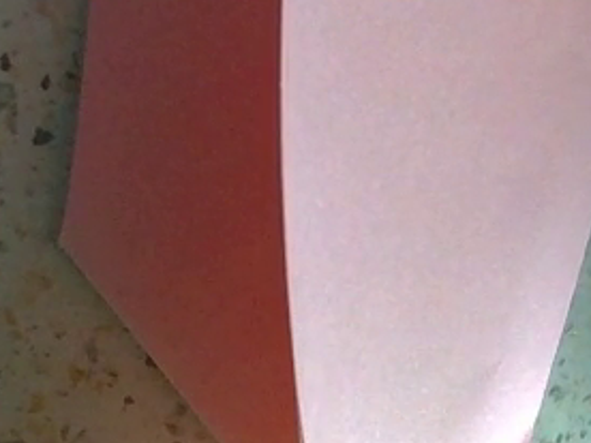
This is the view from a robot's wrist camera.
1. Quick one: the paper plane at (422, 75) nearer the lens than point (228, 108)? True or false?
False.
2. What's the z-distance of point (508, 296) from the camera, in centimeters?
Approximately 14.3 cm.
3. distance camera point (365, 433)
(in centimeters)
Maybe 13.0 cm.
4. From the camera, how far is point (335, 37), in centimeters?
Around 10.5 cm.
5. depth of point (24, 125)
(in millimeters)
I'd estimate 88 mm.
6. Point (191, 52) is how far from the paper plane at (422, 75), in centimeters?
They're about 4.3 cm apart.
